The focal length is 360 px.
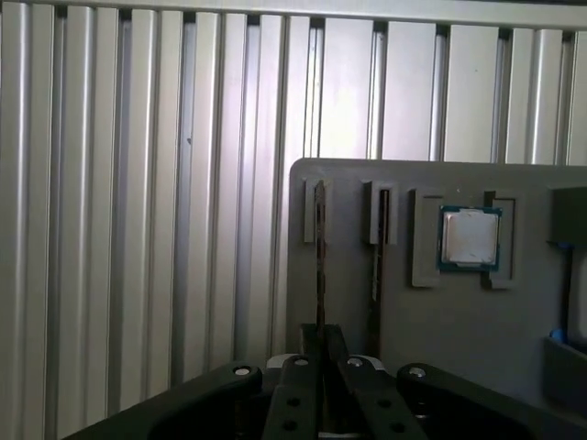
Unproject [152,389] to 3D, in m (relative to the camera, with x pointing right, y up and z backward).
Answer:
(-0.090, -0.105, -0.229)

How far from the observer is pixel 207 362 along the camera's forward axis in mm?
228

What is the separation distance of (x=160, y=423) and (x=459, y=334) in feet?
0.638

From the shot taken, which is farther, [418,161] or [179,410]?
[418,161]

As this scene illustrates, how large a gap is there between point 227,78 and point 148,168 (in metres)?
0.074

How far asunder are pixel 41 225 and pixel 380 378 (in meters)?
0.225

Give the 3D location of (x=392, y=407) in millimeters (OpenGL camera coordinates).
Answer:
(23, -42, -83)

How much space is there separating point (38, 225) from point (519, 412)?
25.9cm

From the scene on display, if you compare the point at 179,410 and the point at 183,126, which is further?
the point at 183,126

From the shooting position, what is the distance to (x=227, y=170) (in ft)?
0.738

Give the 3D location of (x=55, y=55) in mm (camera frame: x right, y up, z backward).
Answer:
(-149, 105, -224)

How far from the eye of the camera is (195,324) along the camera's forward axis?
22.8cm

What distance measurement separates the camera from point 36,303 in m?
0.227

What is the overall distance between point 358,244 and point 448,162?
7.4 cm

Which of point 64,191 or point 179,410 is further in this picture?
point 64,191

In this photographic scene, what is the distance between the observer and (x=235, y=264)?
227 mm

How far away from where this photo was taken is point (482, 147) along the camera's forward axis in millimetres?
224

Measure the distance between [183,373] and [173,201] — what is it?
0.109 meters

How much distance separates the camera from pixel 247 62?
225 millimetres

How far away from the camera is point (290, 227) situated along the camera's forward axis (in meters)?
0.220

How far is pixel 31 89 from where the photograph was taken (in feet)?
0.731
